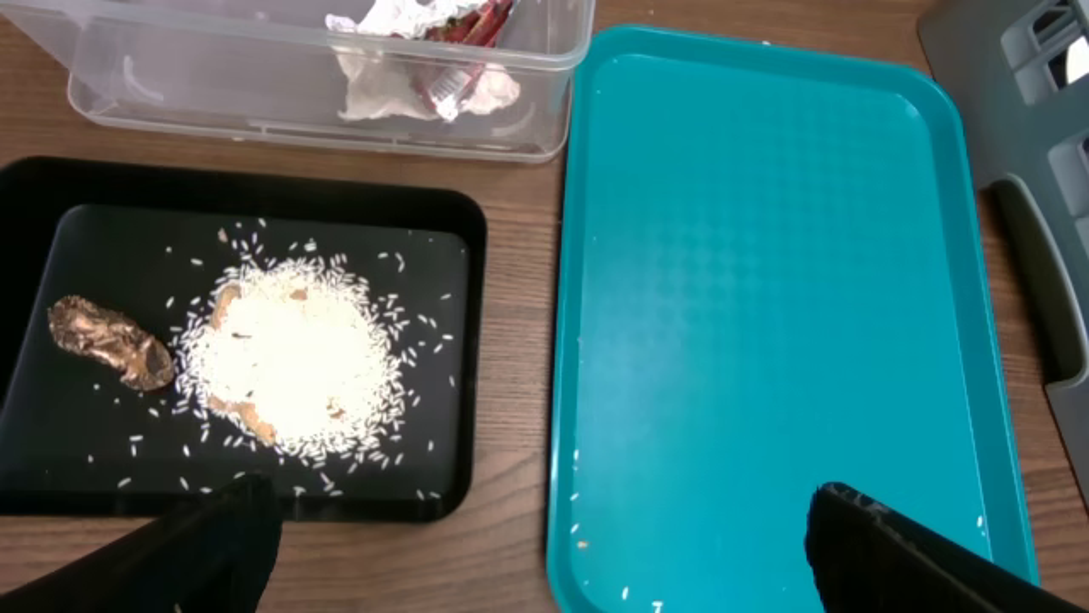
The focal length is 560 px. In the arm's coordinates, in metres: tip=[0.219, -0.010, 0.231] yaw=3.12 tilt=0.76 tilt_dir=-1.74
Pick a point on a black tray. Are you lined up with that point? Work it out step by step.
Black tray: at (99, 213)
Where the gripper would land if it went straight down: (488, 481)
Error right in the image ≈ -0.241 m
Error up in the image ≈ 0.153 m
Image right, in the arm's axes = (cos(yaw), sin(yaw)) = (cos(3.12), sin(3.12)) = (-1.000, 0.022)
Image up, in the arm's axes = (-sin(yaw), cos(yaw)) = (-0.022, -1.000)
Move = error right * image right + error up * image up = -0.241 * (-1.000, 0.022) + 0.153 * (-0.022, -1.000) = (0.238, -0.158) m
Target = tip + move = (0.219, -0.010) + (0.238, -0.158) = (0.457, -0.168) m
Length of the move = sqrt(0.238^2 + (-0.158)^2) = 0.286 m
Lined up (within 0.02 m)? 0.286 >= 0.02, so no
